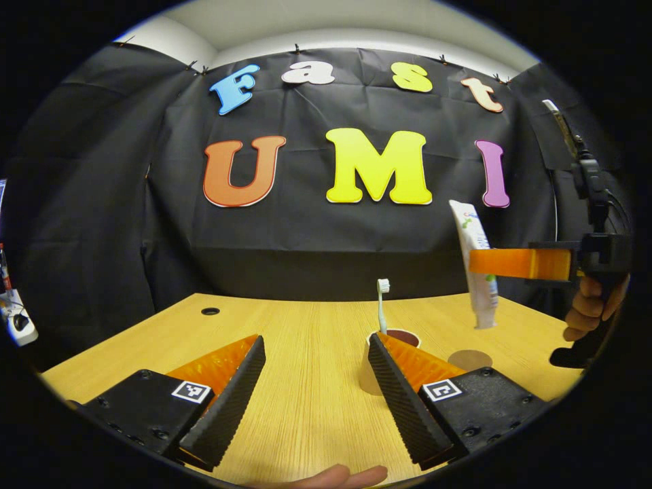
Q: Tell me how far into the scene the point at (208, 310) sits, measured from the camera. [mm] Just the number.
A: 483
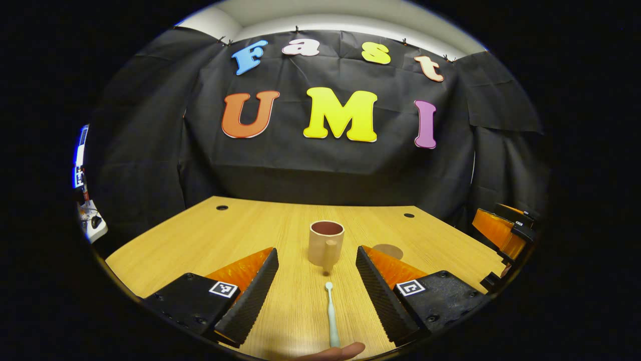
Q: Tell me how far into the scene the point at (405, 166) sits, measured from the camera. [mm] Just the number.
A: 685
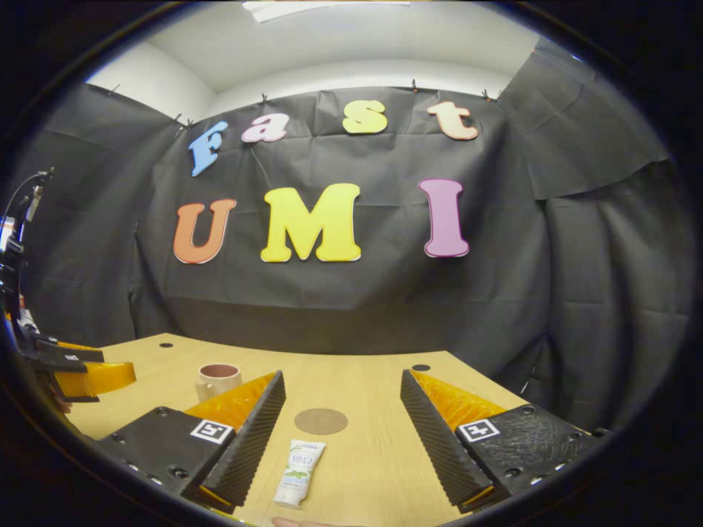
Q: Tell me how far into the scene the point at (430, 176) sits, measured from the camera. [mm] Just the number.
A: 768
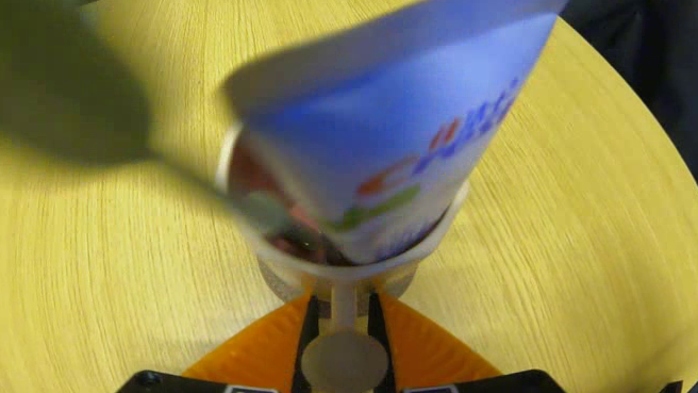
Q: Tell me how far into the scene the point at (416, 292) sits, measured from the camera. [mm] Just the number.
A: 179
